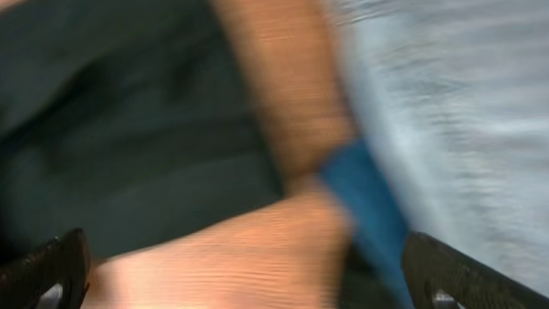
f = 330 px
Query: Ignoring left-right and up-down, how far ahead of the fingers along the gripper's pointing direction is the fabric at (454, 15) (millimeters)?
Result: Projected onto the approach axis, the distance from the fingertips to the fabric at (454, 15) comes to 138 mm.
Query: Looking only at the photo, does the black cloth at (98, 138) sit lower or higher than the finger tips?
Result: In the photo, the black cloth at (98, 138) appears higher than the finger tips.
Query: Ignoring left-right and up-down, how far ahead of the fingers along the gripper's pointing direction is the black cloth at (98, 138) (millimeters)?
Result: Projected onto the approach axis, the distance from the fingertips to the black cloth at (98, 138) comes to 176 mm.
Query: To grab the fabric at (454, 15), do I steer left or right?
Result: Compared with the jaws, the fabric at (454, 15) is off to the right.
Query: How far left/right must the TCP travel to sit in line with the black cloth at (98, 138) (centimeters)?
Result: Lining my fingers up with the black cloth at (98, 138) takes a sideways move of 13 cm left.
